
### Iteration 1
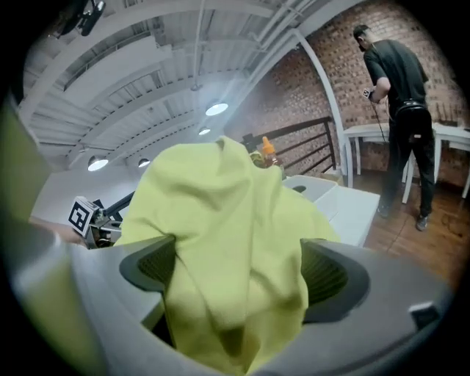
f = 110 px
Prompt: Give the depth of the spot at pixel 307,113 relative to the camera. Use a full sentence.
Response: The spot at pixel 307,113 is at a depth of 5 feet.


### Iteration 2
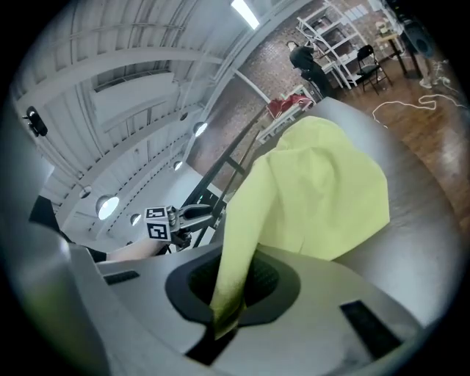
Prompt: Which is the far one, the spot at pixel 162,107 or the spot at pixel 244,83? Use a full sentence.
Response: Of the spot at pixel 162,107 and the spot at pixel 244,83, the more distant from the viewpoint is the spot at pixel 244,83.

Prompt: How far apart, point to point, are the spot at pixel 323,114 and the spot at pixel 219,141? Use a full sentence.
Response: The estimated distance from the spot at pixel 219,141 to the spot at pixel 323,114 is 15 feet.

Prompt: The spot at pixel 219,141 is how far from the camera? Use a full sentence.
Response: The spot at pixel 219,141 sits 15 feet from the camera.

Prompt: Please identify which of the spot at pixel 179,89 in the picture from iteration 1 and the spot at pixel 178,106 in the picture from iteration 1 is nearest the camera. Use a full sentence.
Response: From the camera's viewpoint, the closer of the spot at pixel 179,89 in the picture from iteration 1 and the spot at pixel 178,106 in the picture from iteration 1 is the spot at pixel 179,89 in the picture from iteration 1.

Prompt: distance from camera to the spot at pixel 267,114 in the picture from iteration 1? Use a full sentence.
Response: The distance between the lens and the spot at pixel 267,114 in the picture from iteration 1 is 9 feet.


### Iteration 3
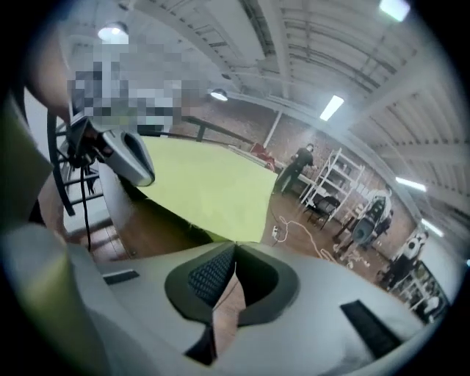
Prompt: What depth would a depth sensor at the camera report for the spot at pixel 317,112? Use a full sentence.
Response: The depth of the spot at pixel 317,112 is 8 feet.

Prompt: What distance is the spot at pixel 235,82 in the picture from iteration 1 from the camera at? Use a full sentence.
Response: From where the picture was taken, the spot at pixel 235,82 in the picture from iteration 1 is about 9 feet away.

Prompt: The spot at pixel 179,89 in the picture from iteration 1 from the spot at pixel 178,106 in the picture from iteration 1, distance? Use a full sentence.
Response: The spot at pixel 178,106 in the picture from iteration 1 lies at a distance from the spot at pixel 179,89 in the picture from iteration 1 of about 4 feet.

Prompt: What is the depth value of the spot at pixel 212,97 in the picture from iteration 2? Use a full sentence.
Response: The depth at the spot at pixel 212,97 in the picture from iteration 2 is 11 feet.

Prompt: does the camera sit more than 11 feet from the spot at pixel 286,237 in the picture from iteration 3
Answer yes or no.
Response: No.

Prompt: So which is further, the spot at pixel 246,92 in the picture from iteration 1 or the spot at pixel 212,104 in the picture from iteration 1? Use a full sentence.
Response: When the spot at pixel 246,92 in the picture from iteration 1 and the spot at pixel 212,104 in the picture from iteration 1 are compared by camera distance, the farther is the spot at pixel 246,92 in the picture from iteration 1.

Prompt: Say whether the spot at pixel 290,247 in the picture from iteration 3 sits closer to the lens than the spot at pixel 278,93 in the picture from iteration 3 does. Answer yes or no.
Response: Yes.

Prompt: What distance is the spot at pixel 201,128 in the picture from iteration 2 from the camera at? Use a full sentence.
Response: Along the camera's viewing axis, the spot at pixel 201,128 in the picture from iteration 2 is 10 feet out.

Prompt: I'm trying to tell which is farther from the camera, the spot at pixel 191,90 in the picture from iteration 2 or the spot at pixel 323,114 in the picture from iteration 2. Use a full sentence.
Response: Seen from the camera, of the spot at pixel 191,90 in the picture from iteration 2 and the spot at pixel 323,114 in the picture from iteration 2 the further one is the spot at pixel 191,90 in the picture from iteration 2.

